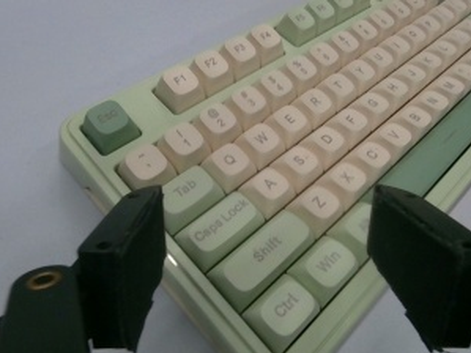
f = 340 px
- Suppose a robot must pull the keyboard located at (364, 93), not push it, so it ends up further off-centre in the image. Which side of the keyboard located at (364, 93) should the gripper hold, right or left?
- right
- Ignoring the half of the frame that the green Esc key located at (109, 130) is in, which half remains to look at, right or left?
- right
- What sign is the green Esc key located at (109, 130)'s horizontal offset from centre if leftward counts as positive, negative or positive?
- positive
